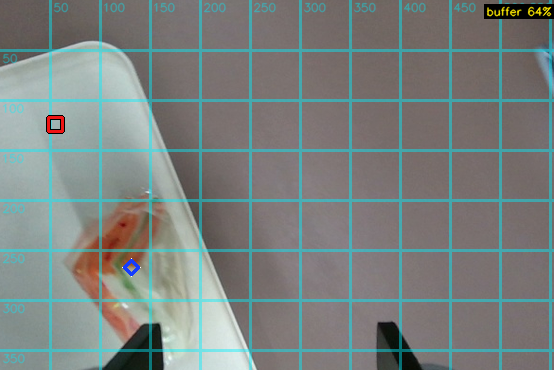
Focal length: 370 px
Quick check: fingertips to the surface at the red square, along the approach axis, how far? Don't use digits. Seventeen centimetres
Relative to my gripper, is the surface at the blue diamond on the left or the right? Left
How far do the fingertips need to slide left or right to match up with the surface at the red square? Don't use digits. Twenty centimetres left
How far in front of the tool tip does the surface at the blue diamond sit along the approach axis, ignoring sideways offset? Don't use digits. Eight centimetres
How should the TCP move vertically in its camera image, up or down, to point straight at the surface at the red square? Up
